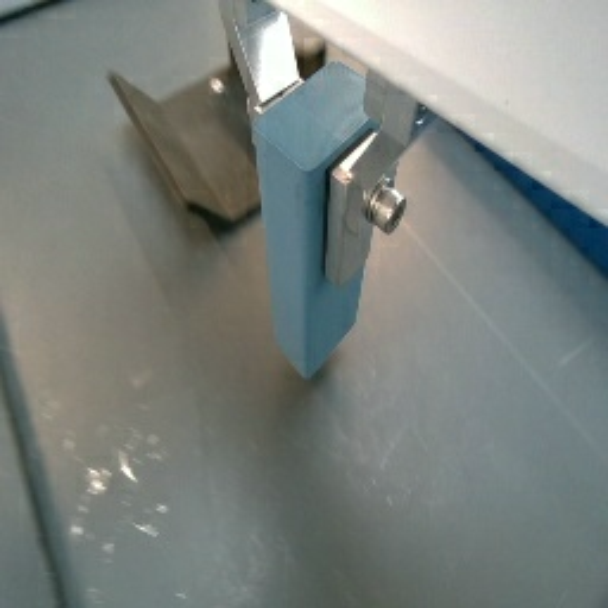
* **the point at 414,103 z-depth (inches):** 3.6
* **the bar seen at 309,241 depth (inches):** 5.2
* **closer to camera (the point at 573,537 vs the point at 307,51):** point at 573,537
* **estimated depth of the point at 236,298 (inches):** 9.3
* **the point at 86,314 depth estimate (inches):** 9.0
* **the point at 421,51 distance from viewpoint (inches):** 2.8
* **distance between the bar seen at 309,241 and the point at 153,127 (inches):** 7.1
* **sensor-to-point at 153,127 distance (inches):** 10.1
